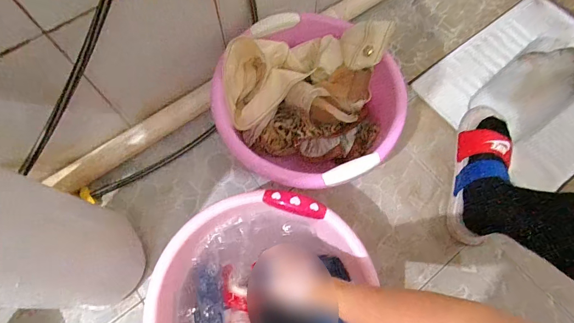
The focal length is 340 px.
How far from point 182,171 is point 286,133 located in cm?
23.7

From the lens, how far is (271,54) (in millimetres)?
604

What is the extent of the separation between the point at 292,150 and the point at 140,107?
12.30 inches

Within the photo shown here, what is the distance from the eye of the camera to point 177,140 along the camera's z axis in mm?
718

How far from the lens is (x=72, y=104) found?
584 mm

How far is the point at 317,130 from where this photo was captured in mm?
639

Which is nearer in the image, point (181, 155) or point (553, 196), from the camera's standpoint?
point (553, 196)

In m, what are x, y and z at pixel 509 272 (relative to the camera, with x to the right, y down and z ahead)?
(0.419, 0.208, 0.635)

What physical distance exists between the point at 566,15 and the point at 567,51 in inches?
3.35

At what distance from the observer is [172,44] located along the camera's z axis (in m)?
0.64

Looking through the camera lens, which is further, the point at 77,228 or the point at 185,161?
the point at 185,161

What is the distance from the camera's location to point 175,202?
2.209 feet

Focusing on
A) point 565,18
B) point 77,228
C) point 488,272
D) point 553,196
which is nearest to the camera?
point 553,196

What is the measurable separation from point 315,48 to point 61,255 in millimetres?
545

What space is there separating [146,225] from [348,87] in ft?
1.55

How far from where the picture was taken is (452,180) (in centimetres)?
67.3

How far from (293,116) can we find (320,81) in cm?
8.0

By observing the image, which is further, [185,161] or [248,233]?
[185,161]

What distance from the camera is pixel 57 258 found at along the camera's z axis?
19.31 inches

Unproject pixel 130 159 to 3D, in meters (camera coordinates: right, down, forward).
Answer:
(-0.319, -0.005, 0.687)

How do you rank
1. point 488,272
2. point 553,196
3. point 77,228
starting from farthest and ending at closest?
point 488,272 > point 77,228 > point 553,196

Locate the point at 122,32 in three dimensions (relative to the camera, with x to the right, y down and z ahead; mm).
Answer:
(-285, -223, 583)

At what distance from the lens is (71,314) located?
598mm
